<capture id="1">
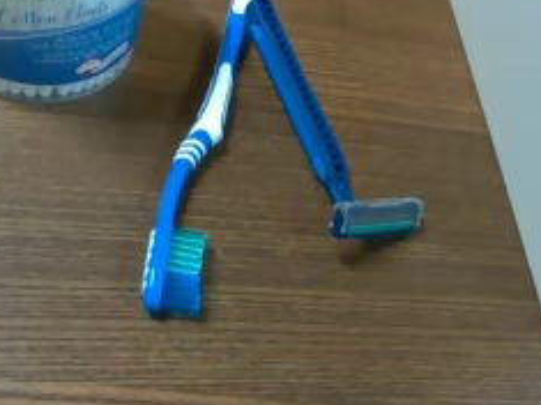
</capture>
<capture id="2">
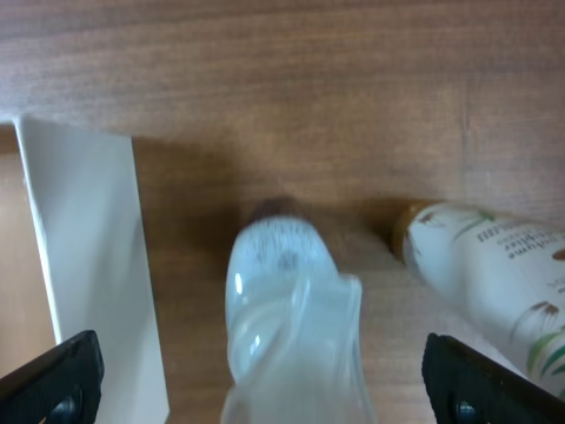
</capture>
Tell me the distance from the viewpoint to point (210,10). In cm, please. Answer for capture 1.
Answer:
about 31.9 cm
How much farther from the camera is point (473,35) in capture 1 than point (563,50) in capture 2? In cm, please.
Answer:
10.7 cm
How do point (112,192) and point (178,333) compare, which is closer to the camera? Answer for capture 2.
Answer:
point (112,192)
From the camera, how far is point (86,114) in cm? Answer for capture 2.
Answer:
about 23.3 cm
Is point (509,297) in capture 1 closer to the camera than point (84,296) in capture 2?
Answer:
no
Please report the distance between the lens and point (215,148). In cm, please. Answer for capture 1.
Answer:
about 27.7 cm
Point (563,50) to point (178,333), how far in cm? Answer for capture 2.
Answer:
about 29.7 cm
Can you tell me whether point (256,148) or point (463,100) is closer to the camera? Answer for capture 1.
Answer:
point (256,148)
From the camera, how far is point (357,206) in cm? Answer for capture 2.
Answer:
about 24.1 cm
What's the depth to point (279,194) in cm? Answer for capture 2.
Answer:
about 24.0 cm
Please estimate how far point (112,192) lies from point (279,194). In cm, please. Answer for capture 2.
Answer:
about 9.7 cm
